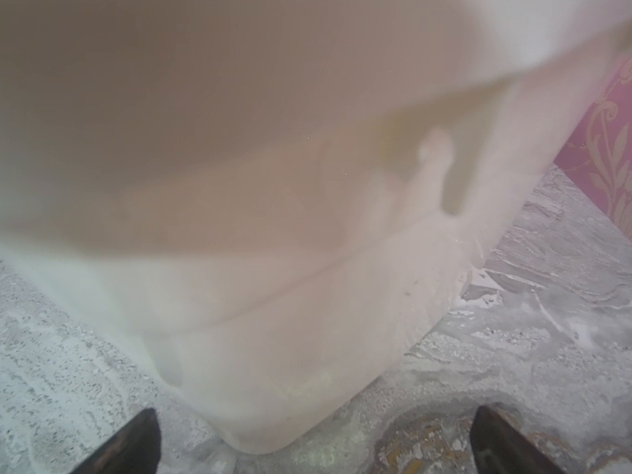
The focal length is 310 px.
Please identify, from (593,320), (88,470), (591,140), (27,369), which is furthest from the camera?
(591,140)

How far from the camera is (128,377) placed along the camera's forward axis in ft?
0.584

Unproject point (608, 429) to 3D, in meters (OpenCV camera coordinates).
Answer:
(0.151, 0.094, 0.161)

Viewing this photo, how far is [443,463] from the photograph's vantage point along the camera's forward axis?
15.1 centimetres

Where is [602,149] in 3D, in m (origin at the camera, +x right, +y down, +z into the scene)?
(0.305, -0.087, 0.340)

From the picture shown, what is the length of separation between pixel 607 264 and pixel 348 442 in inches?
9.03

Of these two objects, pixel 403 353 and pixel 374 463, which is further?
pixel 403 353

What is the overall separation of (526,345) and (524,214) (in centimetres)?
12.4

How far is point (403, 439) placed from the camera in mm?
158

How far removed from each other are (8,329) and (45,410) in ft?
0.225

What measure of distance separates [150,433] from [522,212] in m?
0.301

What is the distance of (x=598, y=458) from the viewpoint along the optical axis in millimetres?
153

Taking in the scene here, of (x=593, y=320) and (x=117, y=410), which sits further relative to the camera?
(x=593, y=320)

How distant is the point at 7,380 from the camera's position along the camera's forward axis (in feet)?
0.581

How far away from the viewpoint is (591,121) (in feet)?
1.153

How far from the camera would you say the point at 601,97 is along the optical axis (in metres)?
0.340

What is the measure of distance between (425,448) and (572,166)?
1.240 feet

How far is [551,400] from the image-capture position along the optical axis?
0.171 meters

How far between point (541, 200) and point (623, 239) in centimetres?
6.3

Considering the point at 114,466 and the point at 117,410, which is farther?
the point at 117,410

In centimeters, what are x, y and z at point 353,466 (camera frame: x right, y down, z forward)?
(1.8, 10.4, 15.0)

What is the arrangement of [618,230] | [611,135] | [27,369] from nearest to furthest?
[27,369] < [618,230] < [611,135]

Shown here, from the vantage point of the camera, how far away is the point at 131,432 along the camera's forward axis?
3.13 inches
